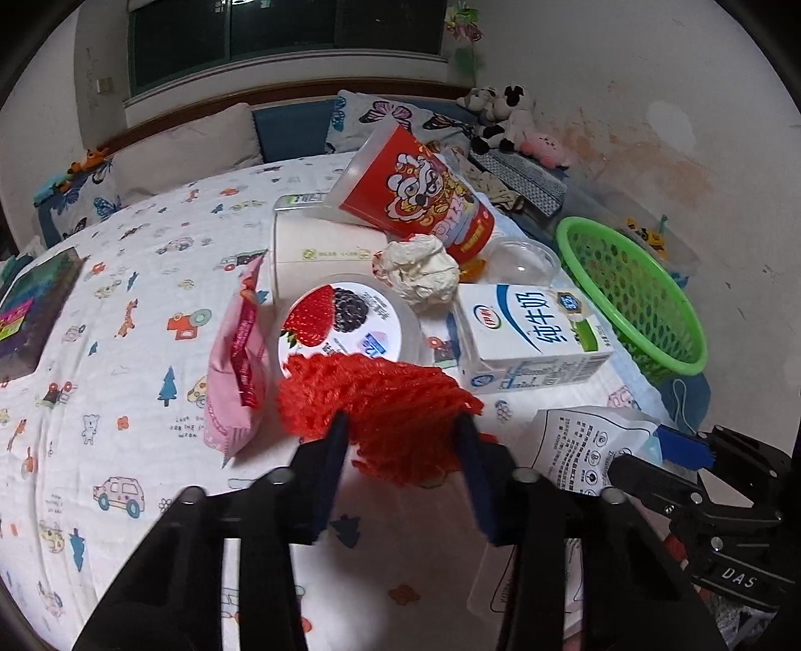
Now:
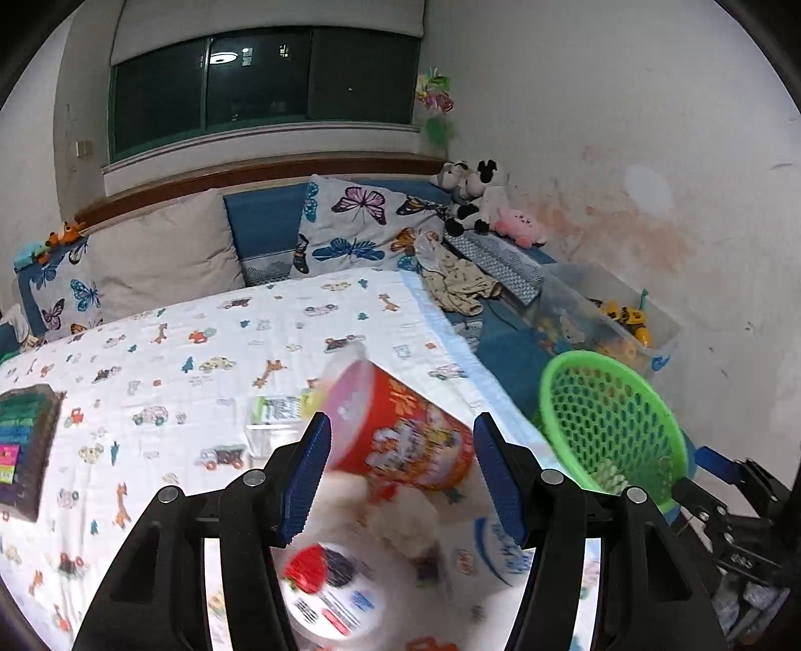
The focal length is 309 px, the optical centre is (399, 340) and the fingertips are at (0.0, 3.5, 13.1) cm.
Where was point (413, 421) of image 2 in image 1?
[432, 161]
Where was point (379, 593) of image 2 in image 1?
[394, 335]
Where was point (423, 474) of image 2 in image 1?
[444, 222]
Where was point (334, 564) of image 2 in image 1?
[343, 303]
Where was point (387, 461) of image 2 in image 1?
[408, 190]
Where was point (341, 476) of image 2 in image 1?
[360, 233]
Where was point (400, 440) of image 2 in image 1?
[421, 172]
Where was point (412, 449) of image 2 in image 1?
[432, 186]
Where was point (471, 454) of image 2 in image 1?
[489, 221]
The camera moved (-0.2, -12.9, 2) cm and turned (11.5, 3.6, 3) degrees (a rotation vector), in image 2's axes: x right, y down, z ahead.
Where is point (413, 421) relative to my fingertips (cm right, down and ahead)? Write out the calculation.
Same point in image 1: (432, 161)
Lens distortion: too large to triangulate
Depth ≈ 18.5 cm
Right of the camera = (x - centre x) * depth / focal length = (413 - 399) * 18.5 / 309 = 0.8 cm
Down from the camera = (y - centre y) * depth / focal length = (421 - 340) * 18.5 / 309 = 4.8 cm
Offset = (right, down, depth) - fingertips = (0.8, 4.8, 18.5) - (0.0, 3.5, 13.1) = (0.8, 1.3, 5.4) cm
If I closed now, would that point be between the fingertips? no
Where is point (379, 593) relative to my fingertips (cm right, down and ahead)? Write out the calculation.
Same point in image 1: (394, 335)
Lens distortion: too large to triangulate
Depth ≈ 14.5 cm
Right of the camera ≈ -1.2 cm
Down from the camera ≈ 15.8 cm
Offset = (right, down, depth) - fingertips = (-1.2, 15.8, 14.5) - (0.0, 3.5, 13.1) = (-1.2, 12.3, 1.4) cm
If I closed now, would that point be between the fingertips? no
